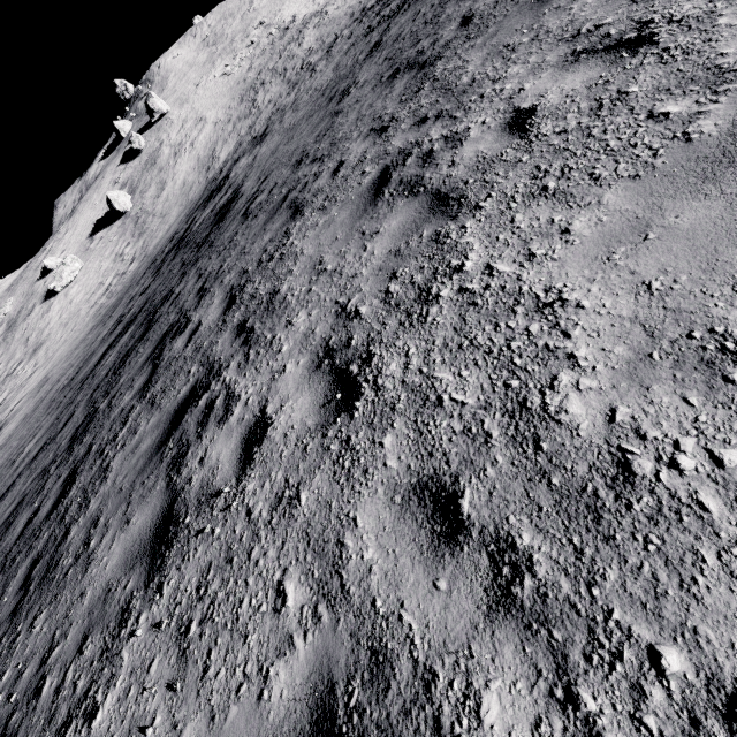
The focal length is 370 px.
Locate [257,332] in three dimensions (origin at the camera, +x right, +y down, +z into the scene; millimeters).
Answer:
(-1419, -463, 4707)

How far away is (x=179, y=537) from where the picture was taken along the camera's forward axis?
313 centimetres

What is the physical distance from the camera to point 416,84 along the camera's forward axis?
7059mm

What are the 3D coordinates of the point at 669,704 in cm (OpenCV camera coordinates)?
(94, 104, 114)

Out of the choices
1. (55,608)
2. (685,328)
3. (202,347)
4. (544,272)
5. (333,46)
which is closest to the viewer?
(685,328)

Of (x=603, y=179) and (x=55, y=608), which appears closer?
(x=603, y=179)

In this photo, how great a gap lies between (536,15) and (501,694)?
7.55m

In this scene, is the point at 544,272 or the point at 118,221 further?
the point at 118,221

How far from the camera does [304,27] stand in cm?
3588

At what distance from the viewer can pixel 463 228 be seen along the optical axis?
3.25 metres

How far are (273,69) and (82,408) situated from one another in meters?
37.8

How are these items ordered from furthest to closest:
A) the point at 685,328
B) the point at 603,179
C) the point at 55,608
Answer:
the point at 55,608
the point at 603,179
the point at 685,328

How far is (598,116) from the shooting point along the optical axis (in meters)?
3.06

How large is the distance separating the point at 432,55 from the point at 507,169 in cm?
620

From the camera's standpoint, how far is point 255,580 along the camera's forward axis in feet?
7.77

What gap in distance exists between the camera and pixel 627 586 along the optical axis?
4.41 ft

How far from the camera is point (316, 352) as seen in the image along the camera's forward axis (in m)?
3.54

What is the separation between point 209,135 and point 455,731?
44.7 meters

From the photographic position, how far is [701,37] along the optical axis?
2.88 meters

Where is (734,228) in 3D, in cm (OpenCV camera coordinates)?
(185, -71, 187)

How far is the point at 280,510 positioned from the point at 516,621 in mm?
1662

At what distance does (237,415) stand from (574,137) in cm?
395

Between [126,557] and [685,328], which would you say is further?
[126,557]
